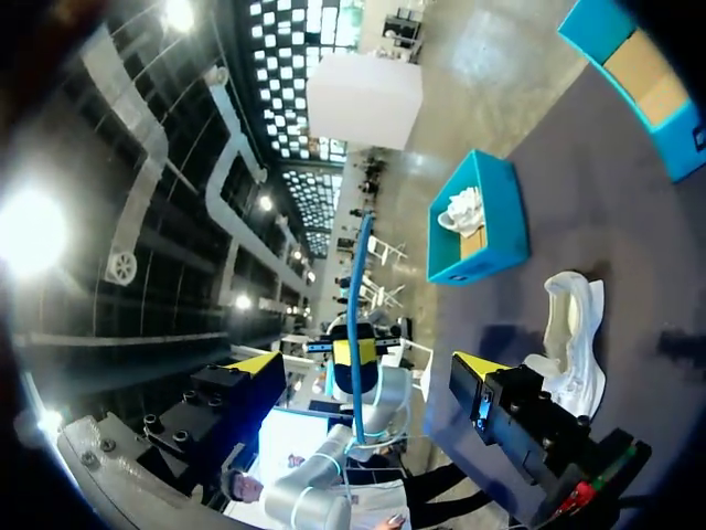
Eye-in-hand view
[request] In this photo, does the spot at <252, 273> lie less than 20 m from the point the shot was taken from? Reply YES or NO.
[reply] YES
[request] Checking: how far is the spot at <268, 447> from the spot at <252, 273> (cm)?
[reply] 663.5 cm
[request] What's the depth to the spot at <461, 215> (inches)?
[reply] 26.3 in
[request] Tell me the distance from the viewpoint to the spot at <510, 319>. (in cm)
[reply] 51.4 cm
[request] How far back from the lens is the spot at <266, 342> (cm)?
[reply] 734.5 cm
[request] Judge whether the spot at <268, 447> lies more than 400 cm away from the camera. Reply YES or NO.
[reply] NO
